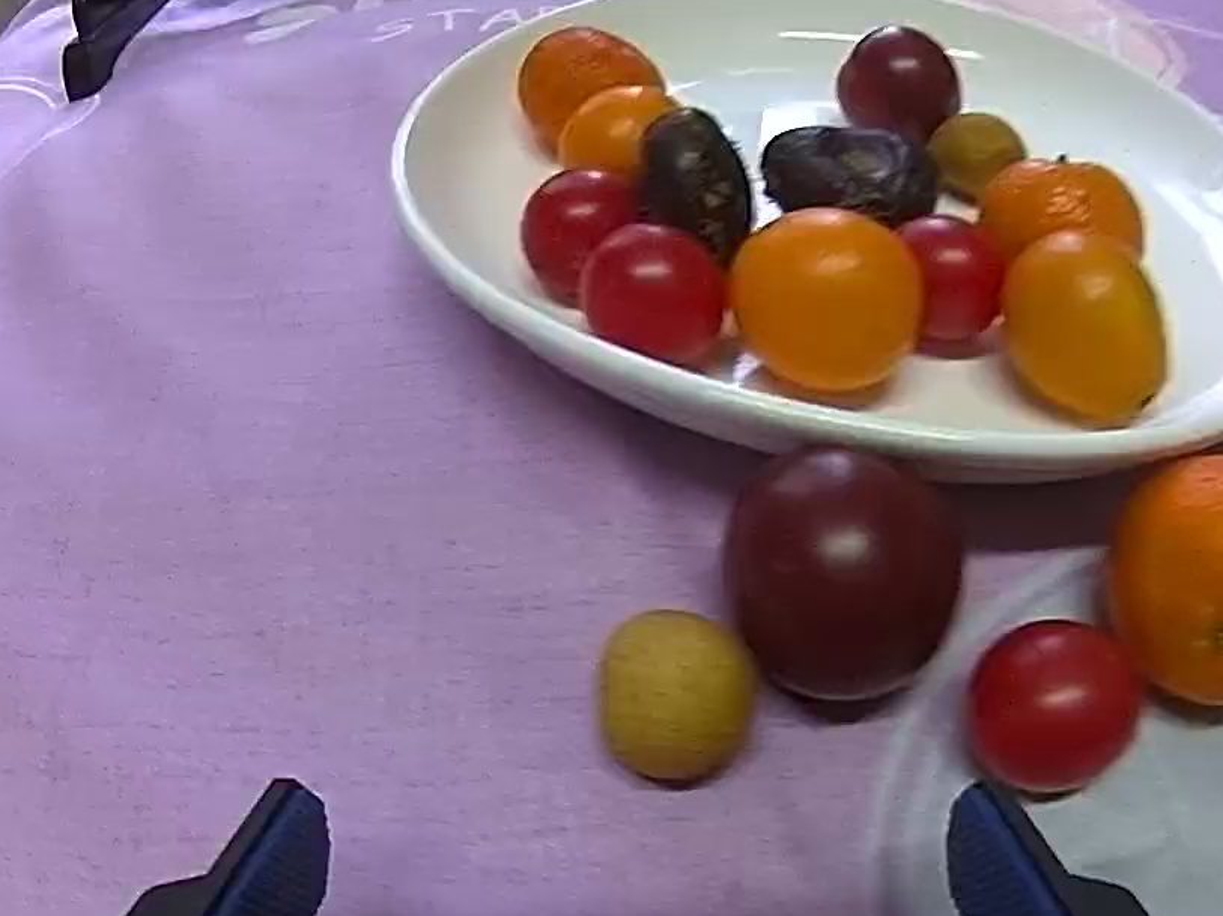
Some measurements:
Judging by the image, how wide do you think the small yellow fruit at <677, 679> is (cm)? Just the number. 2.3
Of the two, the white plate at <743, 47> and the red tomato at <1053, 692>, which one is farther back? white plate
